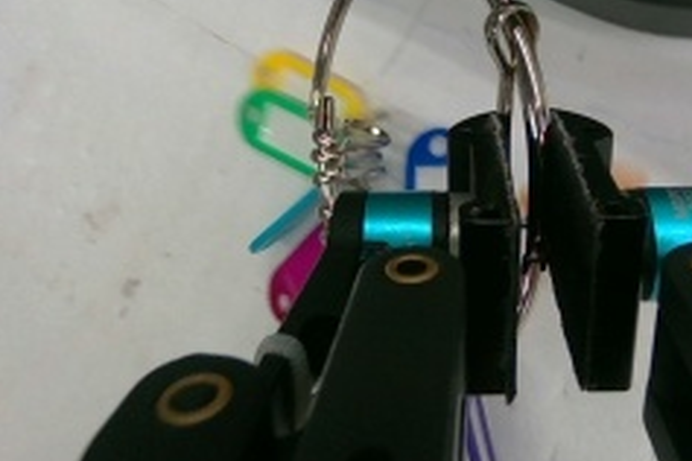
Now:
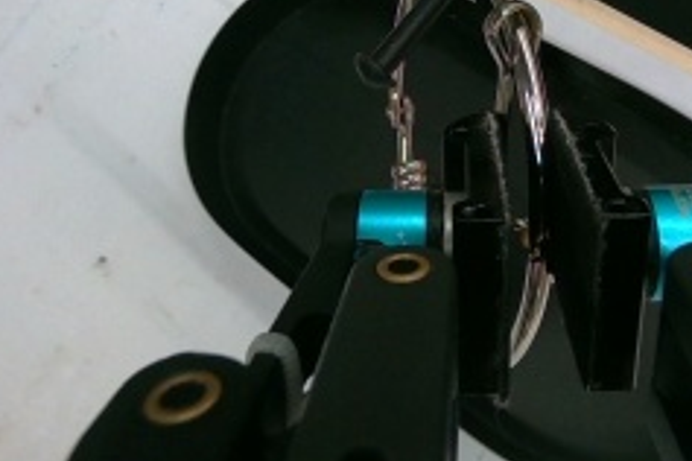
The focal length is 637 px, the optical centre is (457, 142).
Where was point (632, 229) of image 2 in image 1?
on the gripper
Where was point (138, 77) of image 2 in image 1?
out of view
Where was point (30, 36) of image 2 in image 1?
out of view
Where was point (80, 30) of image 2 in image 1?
out of view
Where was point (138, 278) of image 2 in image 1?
out of view
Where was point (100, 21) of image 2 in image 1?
out of view
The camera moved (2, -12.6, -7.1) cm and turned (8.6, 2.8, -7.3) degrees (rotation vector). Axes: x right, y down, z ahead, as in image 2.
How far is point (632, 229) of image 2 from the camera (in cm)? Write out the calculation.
In image 1: it moves with the camera, so can't triangulate
Depth ~ 7.8 cm
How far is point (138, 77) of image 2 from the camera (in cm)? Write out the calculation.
In image 1: out of view, so can't triangulate
Depth ~ 37.5 cm
